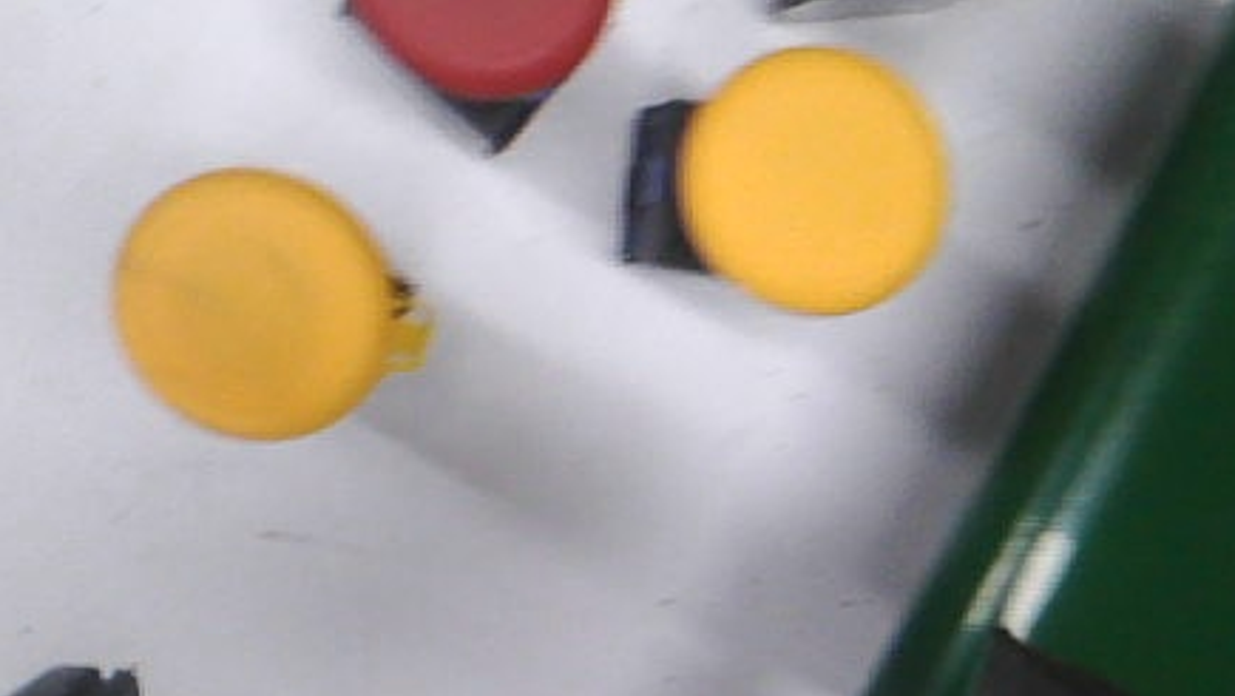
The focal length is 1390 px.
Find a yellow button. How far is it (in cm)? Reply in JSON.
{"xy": [810, 177], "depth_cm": 19.5}
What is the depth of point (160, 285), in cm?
18.8
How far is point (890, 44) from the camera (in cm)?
27.1
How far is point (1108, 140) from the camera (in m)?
0.28
